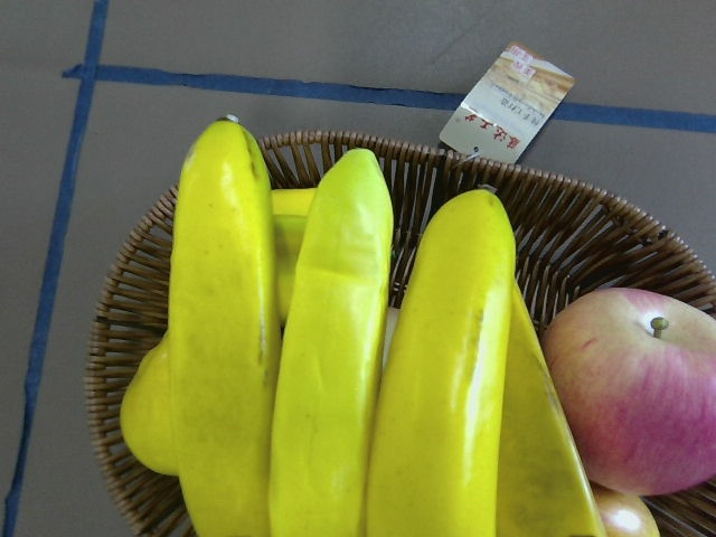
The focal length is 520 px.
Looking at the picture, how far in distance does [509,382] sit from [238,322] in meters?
0.100

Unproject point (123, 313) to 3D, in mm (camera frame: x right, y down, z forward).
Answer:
(-120, 24, 263)

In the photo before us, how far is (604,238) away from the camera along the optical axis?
25.0cm

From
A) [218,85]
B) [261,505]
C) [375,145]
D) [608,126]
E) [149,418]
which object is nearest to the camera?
[261,505]

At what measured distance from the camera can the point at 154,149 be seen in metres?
0.306

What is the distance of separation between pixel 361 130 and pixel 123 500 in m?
0.227

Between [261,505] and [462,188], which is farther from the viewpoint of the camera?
[462,188]

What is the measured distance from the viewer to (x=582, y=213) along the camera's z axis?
24.6cm

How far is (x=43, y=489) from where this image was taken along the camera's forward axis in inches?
11.62

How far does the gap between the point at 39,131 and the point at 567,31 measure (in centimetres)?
31.6

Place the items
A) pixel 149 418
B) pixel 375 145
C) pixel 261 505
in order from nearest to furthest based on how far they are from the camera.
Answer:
pixel 261 505
pixel 149 418
pixel 375 145

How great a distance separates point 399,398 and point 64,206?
0.820 feet

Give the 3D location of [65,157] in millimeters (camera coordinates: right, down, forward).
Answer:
(-177, -66, 311)

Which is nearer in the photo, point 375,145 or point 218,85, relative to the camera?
point 375,145

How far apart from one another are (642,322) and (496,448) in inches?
3.45

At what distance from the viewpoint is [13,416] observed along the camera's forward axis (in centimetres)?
30.1

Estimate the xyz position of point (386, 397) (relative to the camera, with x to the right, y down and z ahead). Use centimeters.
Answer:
(0.9, 4.3, 16.9)

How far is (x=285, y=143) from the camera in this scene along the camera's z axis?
25.3cm

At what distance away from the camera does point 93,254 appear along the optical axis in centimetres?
30.4

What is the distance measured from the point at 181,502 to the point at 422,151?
0.695ft

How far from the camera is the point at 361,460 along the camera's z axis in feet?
0.538

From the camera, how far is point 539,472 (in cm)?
17.5
